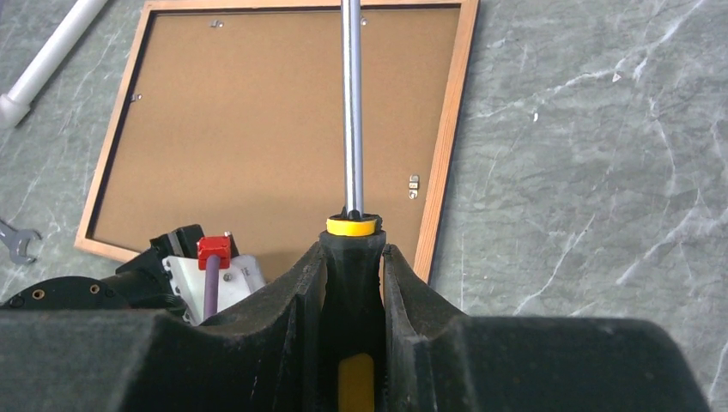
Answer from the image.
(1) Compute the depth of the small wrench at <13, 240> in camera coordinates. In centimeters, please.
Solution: approx. 51.0cm
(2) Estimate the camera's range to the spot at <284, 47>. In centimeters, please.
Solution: approx. 42.9cm
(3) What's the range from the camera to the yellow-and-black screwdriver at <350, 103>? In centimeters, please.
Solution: approx. 11.8cm
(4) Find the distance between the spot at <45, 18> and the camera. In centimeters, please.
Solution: approx. 58.2cm
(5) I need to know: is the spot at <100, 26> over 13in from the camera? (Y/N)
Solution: Y
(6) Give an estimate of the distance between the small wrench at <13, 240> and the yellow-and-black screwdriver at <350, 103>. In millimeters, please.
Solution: approx. 632mm
